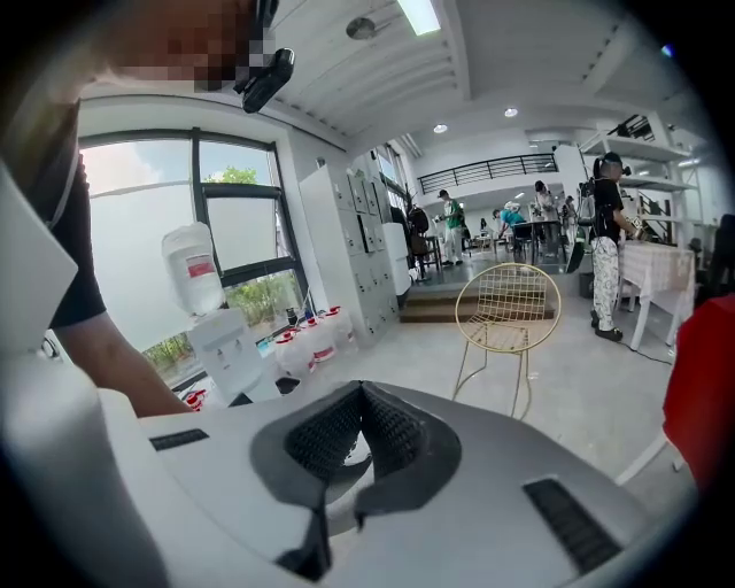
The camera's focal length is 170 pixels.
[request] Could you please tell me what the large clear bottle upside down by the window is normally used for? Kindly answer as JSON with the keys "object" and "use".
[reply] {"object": "large water bottle", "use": "supplying drinking water to a water dispenser"}
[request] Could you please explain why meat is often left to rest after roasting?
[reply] Resting lets the juices settle, so less of them run out when the meat is cut.
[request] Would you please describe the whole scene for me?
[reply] This is a bright, white indoor space with large windows on the left and several people standing or working at tables in the background. A metal wire chair stands on the pale floor, with lockers and water bottles nearby. A grey and black gripper fills the foreground, and part of a person is visible at the left.
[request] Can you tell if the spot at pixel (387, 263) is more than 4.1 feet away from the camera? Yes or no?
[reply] Yes
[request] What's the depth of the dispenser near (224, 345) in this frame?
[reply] 2.4 feet
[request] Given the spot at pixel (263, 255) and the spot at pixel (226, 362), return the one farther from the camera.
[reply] The spot at pixel (263, 255)
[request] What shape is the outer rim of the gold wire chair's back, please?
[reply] Rounded, like an oval.
